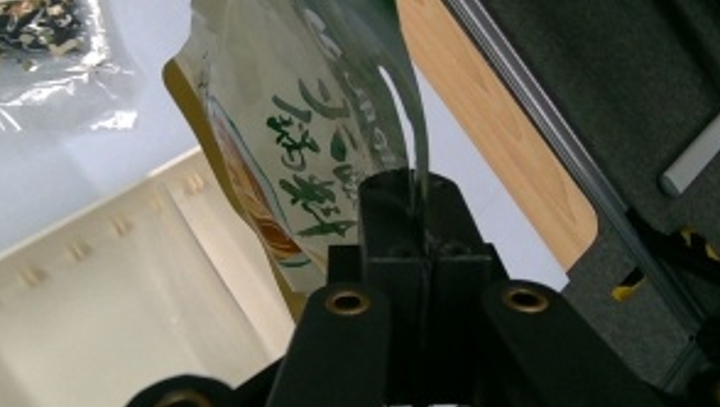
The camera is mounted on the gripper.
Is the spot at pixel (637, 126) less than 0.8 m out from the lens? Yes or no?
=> no
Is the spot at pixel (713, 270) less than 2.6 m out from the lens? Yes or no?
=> yes
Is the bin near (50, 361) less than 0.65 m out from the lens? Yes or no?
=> yes
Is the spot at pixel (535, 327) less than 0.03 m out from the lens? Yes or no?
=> no
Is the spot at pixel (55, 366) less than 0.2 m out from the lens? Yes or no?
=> no
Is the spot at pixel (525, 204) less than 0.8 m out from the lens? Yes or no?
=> yes
